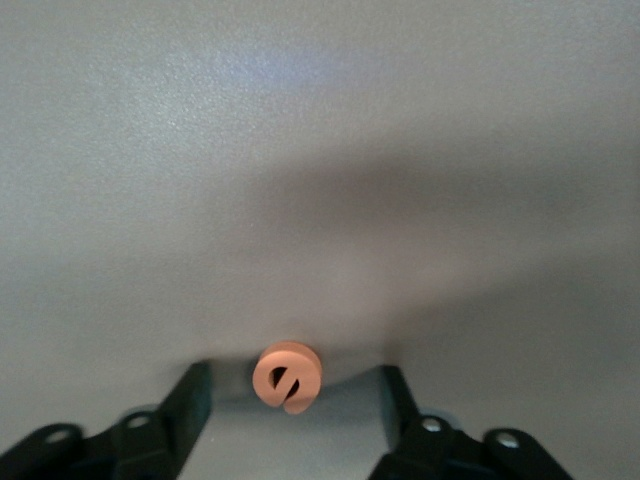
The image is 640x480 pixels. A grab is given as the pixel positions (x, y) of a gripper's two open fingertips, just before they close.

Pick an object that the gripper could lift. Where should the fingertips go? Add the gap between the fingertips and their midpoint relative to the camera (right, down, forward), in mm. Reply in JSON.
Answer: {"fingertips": [[230, 358], [348, 386]], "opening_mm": 47, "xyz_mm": [-13, 51, 150]}

